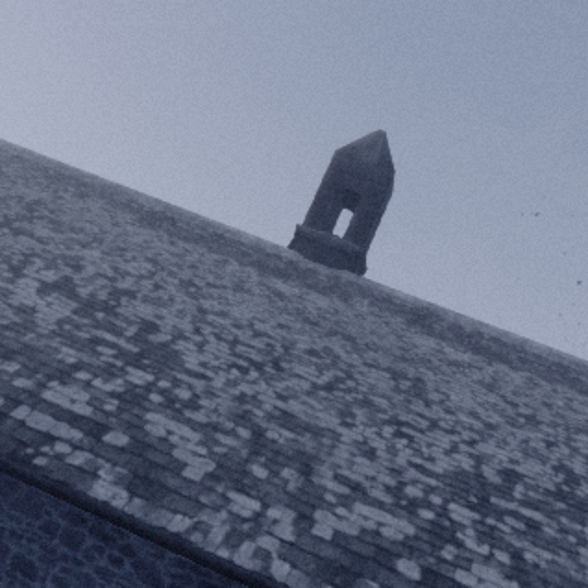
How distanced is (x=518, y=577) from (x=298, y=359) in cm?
553

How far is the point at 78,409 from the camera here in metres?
8.77

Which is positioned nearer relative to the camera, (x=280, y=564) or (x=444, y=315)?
(x=280, y=564)

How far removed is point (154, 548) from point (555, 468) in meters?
7.00

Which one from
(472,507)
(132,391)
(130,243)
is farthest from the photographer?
(130,243)

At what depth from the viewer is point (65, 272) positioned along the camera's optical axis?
12.2 meters

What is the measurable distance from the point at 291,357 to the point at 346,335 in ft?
5.96

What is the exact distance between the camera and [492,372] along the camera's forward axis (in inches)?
498

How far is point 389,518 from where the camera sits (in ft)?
26.6

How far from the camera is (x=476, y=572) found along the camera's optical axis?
24.7 ft

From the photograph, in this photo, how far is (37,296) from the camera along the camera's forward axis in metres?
11.2

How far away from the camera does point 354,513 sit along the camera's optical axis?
8.06 m

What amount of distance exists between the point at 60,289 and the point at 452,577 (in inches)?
341

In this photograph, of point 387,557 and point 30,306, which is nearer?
point 387,557

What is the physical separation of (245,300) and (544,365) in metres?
7.03

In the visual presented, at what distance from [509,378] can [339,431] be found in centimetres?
493

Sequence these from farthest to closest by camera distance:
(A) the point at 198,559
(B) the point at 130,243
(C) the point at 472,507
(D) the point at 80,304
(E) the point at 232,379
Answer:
(B) the point at 130,243 → (D) the point at 80,304 → (E) the point at 232,379 → (C) the point at 472,507 → (A) the point at 198,559

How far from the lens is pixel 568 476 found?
32.4ft

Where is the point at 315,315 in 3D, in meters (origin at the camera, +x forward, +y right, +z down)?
(13.21, 0.50, 0.55)

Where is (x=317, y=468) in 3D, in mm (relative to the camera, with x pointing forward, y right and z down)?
(8754, 366, 2706)

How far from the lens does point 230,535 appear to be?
287 inches

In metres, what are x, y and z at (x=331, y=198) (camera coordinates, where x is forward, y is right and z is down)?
(15.72, 1.02, -2.32)

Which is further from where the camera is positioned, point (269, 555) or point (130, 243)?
point (130, 243)
